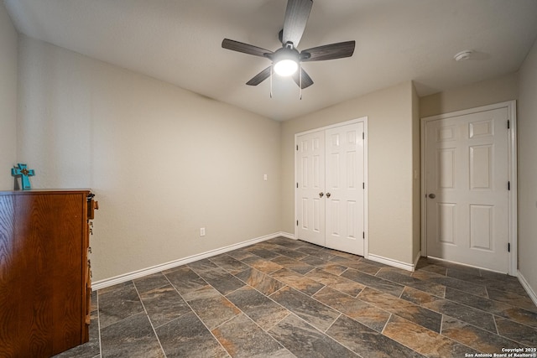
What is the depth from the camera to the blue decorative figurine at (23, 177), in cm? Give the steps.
Opposite edges: (23, 163), (23, 190)
Real size across the line of sight ~ 23.1 cm
Size in pixels = 190 - 163 = 27 px
Focal length ~ 200 px
Depth = focal length * real size / size in pixels = 200 * 23.1 / 27 = 171.1 cm
